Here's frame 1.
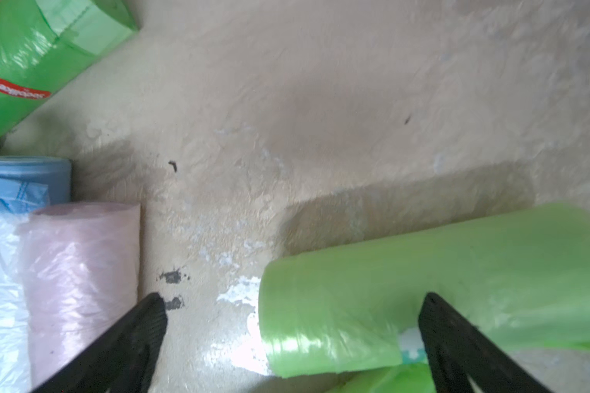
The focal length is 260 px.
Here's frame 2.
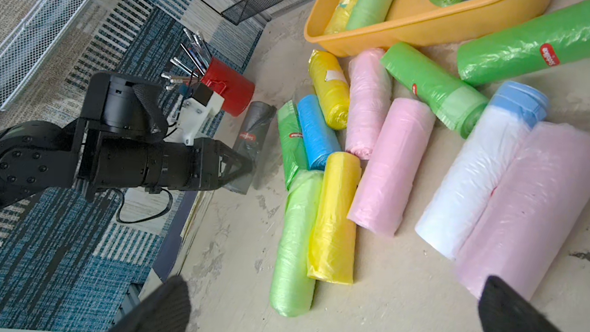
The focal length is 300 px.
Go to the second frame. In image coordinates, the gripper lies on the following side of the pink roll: left.
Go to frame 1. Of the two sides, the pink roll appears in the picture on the left.
